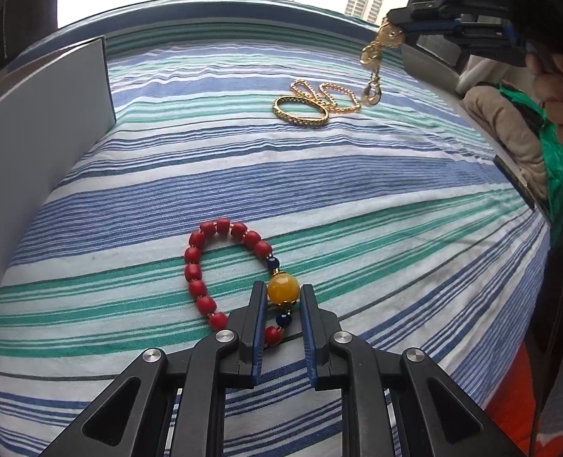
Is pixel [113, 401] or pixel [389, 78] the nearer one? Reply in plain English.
Pixel [113, 401] sits closer.
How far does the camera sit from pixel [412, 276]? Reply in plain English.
Roughly 14.9cm from the viewpoint.
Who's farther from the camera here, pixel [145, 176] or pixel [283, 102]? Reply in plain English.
Pixel [283, 102] is further.
